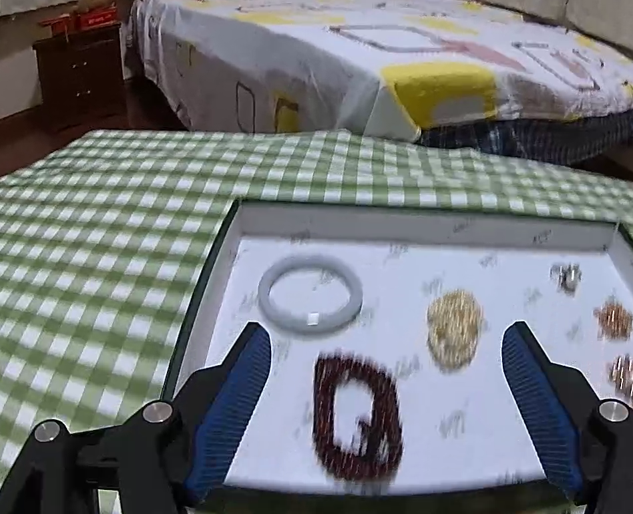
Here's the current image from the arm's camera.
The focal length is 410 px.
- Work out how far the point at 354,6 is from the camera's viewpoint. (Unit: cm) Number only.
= 108.7
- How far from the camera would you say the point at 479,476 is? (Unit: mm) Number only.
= 177
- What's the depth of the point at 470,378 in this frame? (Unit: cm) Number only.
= 22.4
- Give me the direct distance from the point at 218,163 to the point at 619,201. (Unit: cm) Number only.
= 49.2
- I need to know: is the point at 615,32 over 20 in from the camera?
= yes
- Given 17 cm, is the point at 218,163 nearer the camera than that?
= no
